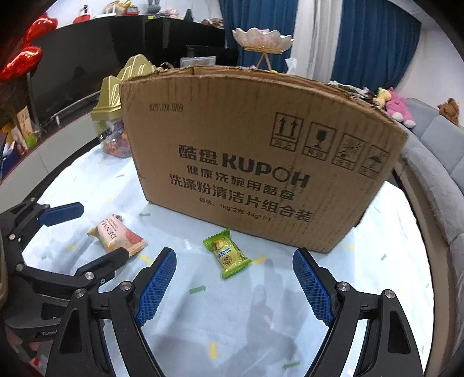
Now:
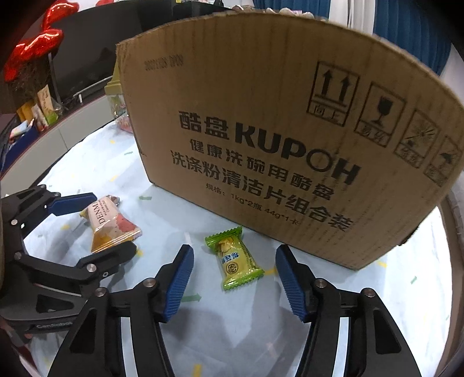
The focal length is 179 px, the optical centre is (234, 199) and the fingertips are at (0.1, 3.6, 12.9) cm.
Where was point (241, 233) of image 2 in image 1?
[230, 234]
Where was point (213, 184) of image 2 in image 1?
[205, 198]
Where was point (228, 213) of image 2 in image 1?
[217, 219]
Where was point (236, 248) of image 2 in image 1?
[228, 245]
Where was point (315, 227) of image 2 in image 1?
[285, 221]
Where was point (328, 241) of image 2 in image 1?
[297, 231]
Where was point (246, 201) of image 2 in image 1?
[231, 208]
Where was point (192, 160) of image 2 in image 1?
[188, 180]
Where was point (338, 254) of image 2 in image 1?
[308, 241]
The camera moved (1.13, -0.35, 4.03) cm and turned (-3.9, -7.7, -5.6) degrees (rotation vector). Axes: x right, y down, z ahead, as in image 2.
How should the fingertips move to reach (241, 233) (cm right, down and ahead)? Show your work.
Same point in image 1: (230, 234)
Lens distortion: small
Without the rotation = (230, 234) rotated by (3.9, 7.7, 5.6) degrees = (251, 222)
Shift in y = 222 − 233 = -11 px
Pixels from centre = 222 − 199 = 23 px
Depth = (focal length × move down − pixels from centre × move ahead) ÷ shift = (179 × (-0.35) − 23 × 4.03) ÷ (-11) = (-62.65 − 92.69) ÷ (-11) = -155.34 ÷ (-11) = 14.1 cm
Right of the camera = (x − centre x) × depth ÷ focal length = (241 − 234) × 14.1 ÷ 179 = 0.6 cm
Down from the camera = (y − centre y) × depth ÷ focal length = (233 − 199) × 14.1 ÷ 179 = 2.7 cm
From the fingertips = (right, down, depth) − fingertips = (0.6, 2.7, 14.1) − (0.1, 3.6, 12.9) = (0.5, -0.9, 1.2) cm
Between the fingers? maybe
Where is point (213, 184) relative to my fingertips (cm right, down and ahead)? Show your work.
Same point in image 1: (205, 198)
Lens distortion: small
Without the rotation = (205, 198) rotated by (3.9, 7.7, 5.6) degrees = (230, 184)
Shift in x = 230 − 213 = 17 px
Pixels from centre = 230 − 234 = -4 px
Depth = (focal length × move right − pixels from centre × move ahead) ÷ shift = (179 × 1.13 − (-4) × 4.03) ÷ 17 = (202.27 − (-16.12)) ÷ 17 = 218.39 ÷ 17 = 12.8 cm
Right of the camera = (x − centre x) × depth ÷ focal length = (213 − 234) × 12.8 ÷ 179 = -1.5 cm
Down from the camera = (y − centre y) × depth ÷ focal length = (184 − 199) × 12.8 ÷ 179 = -1.1 cm
From the fingertips = (right, down, depth) − fingertips = (-1.5, -1.1, 12.8) − (0.1, 3.6, 12.9) = (-1.6, -4.7, -0.1) cm
Between the fingers? no
